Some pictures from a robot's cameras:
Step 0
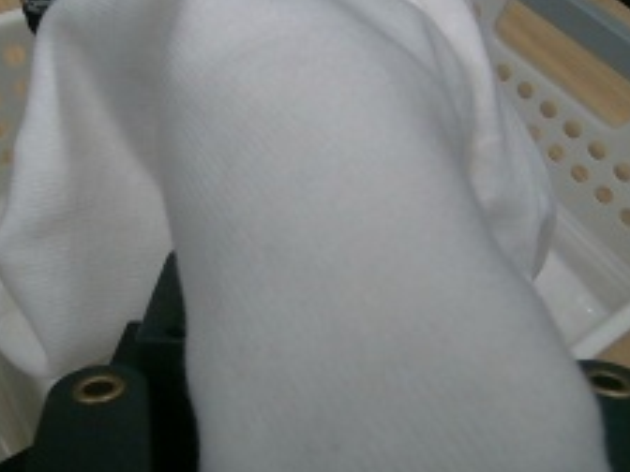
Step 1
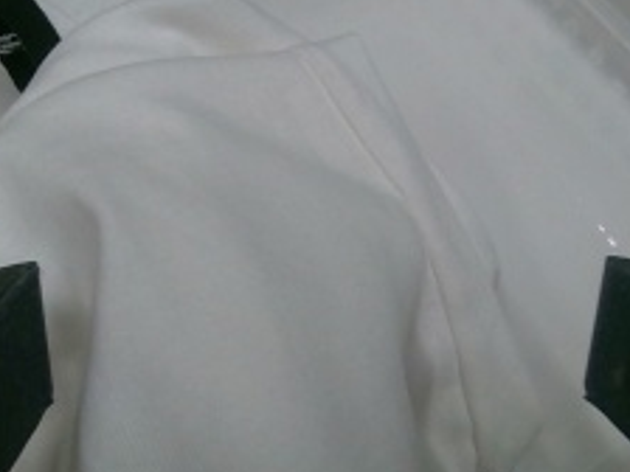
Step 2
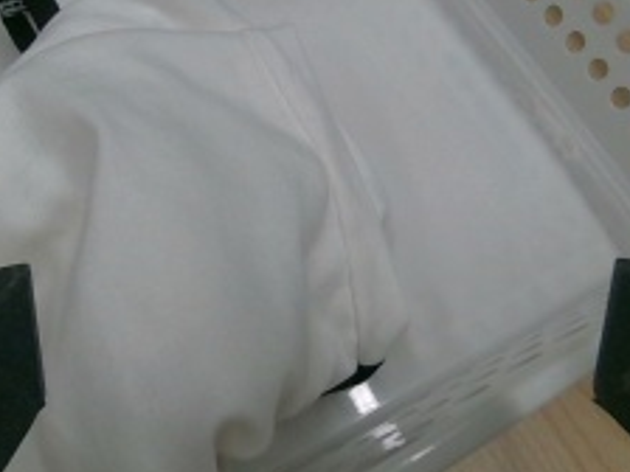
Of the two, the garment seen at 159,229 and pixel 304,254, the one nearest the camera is the garment seen at 159,229.
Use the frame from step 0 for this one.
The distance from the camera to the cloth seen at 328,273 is 6 centimetres.
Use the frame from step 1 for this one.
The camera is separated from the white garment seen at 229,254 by 10 centimetres.
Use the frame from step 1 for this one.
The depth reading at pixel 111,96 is 12 centimetres.
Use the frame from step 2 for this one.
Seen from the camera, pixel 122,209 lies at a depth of 13 centimetres.
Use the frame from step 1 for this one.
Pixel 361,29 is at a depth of 21 centimetres.
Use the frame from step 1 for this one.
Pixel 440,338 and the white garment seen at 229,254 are 5 centimetres apart.
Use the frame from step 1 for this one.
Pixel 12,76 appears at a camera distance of 17 centimetres.
